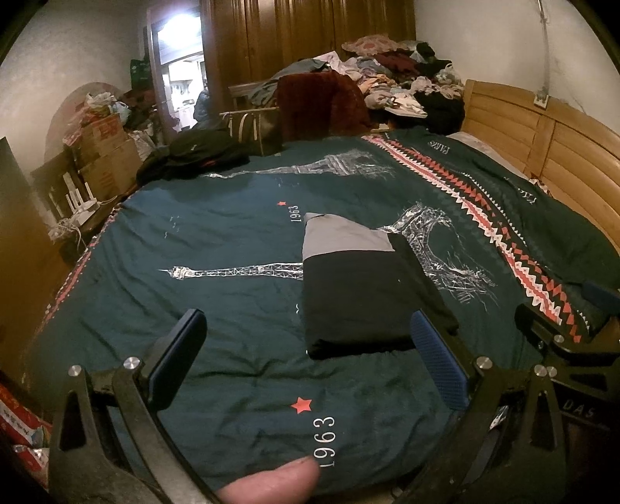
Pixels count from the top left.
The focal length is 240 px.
> How far from the camera would you say point [274, 114] is?
102.1 centimetres.
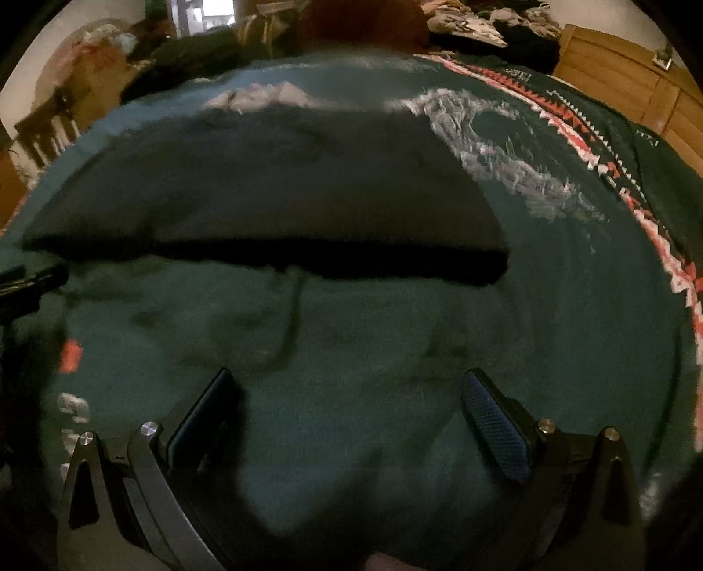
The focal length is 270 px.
> How far from the camera would you say point [570, 382] is?
9.5 centimetres.
